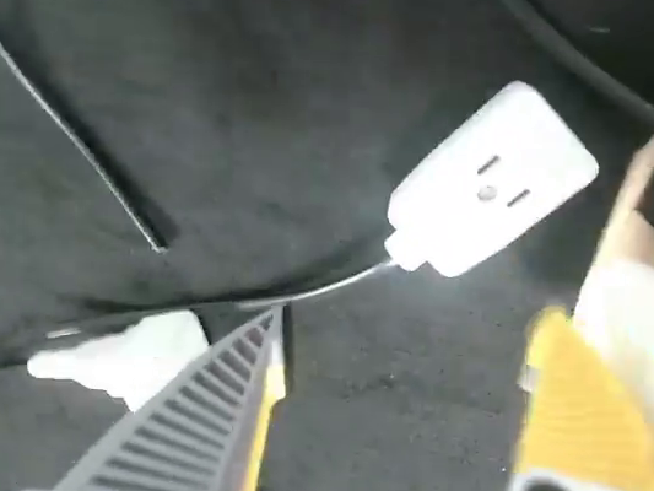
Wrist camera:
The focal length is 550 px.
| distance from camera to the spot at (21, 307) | 264 mm. |
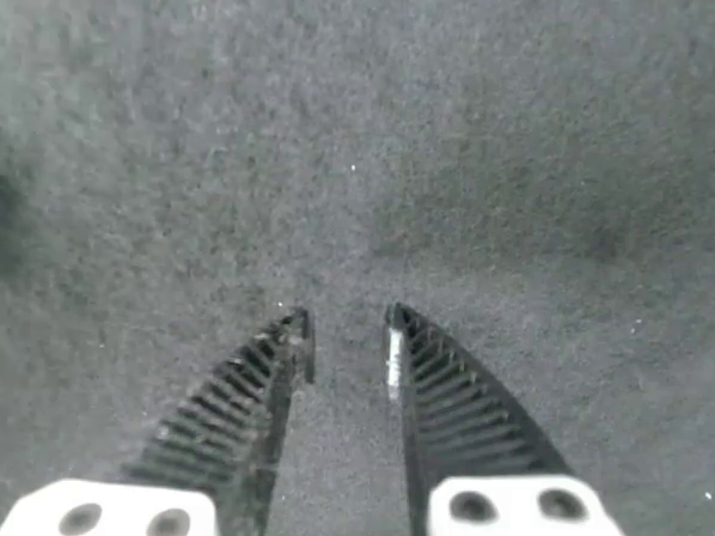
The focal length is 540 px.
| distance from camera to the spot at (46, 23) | 115 mm. |
